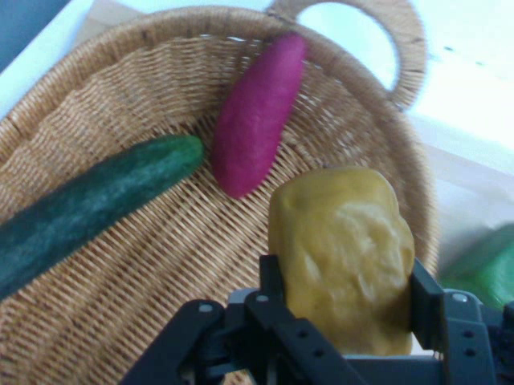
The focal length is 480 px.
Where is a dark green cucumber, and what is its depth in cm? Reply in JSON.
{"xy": [50, 228], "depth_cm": 27.6}
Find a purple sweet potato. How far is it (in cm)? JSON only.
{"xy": [255, 110], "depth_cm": 31.1}
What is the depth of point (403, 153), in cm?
31.4
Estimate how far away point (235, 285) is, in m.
0.348
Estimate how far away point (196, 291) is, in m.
0.342
